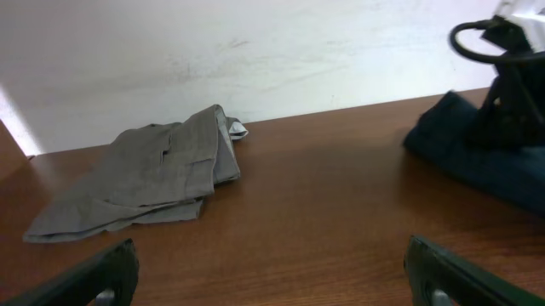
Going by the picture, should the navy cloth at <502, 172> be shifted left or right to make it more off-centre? right
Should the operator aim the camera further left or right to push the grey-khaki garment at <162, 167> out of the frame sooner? right
